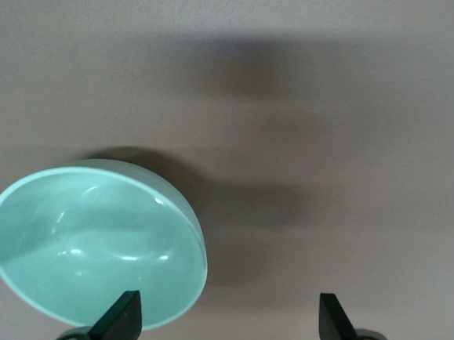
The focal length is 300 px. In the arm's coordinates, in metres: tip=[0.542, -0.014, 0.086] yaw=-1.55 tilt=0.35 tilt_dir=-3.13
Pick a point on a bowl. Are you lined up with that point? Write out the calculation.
Bowl: at (95, 229)
Spot straight below the gripper: (237, 215)
Offset right in the image ≈ -0.112 m
Offset up in the image ≈ -0.008 m
Image right, in the arm's axes = (cos(yaw), sin(yaw)) = (cos(-1.55), sin(-1.55)) = (0.021, -1.000)
Image up, in the arm's axes = (-sin(yaw), cos(yaw)) = (1.000, 0.021)
Move = offset right * image right + offset up * image up = -0.112 * (0.021, -1.000) + (-0.008) * (1.000, 0.021) = (-0.010, 0.112) m
New position = tip + move = (0.542, -0.014) + (-0.010, 0.112) = (0.532, 0.098) m
Length of the move = sqrt((-0.010)^2 + 0.112^2) = 0.112 m
Lined up (within 0.02 m)? 0.112 >= 0.02, so no
